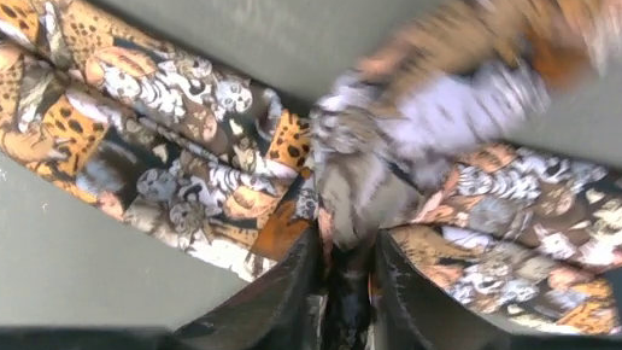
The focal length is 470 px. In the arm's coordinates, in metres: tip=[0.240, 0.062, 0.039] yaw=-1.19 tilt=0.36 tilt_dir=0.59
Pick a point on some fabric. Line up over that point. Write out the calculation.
Fabric: pixel (160, 135)
Spot straight below the gripper: (346, 239)
Gap right in the picture ≈ -0.064 m
Gap up in the picture ≈ 0.022 m
Picture right, in the arm's axes = (cos(yaw), sin(yaw)) = (cos(-1.19), sin(-1.19)) = (0.372, -0.928)
Picture up, in the arm's axes = (-sin(yaw), cos(yaw)) = (0.928, 0.372)
Move = gap right × picture right + gap up × picture up = -0.064 × (0.372, -0.928) + 0.022 × (0.928, 0.372) = (-0.003, 0.068) m
Target = tip + move = (0.240, 0.062) + (-0.003, 0.068) = (0.237, 0.130) m
Distance to move = √((-0.003)² + 0.068²) = 0.068 m
Lined up to begin with (within 0.02 m)? 0.068 ≥ 0.02, so no
